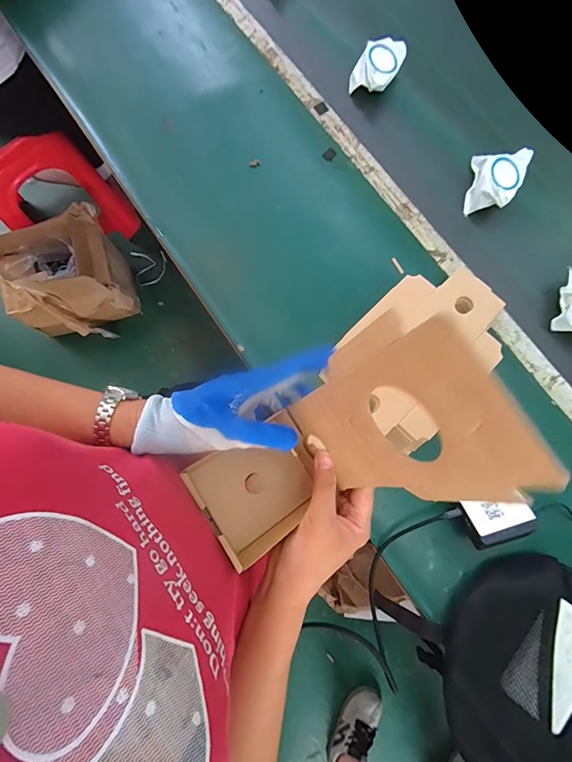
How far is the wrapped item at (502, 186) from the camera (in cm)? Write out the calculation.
Edge pixels: (470, 161), (531, 161)
Real size ≈ 10.2 cm
Size in the image = 531 - 470 = 61 px
Focal length ≈ 370 px
Distance from the camera = focal length * real size / size in the image = 370 * 10.2 / 61 = 61.9 cm
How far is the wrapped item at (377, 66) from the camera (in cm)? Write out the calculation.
Edge pixels: (382, 38), (351, 94)
Real size ≈ 11.5 cm
Size in the image = sqrt((382 - 351)^2 + (94 - 38)^2) = 64 px
Distance from the camera = focal length * real size / size in the image = 370 * 11.5 / 64 = 66.5 cm
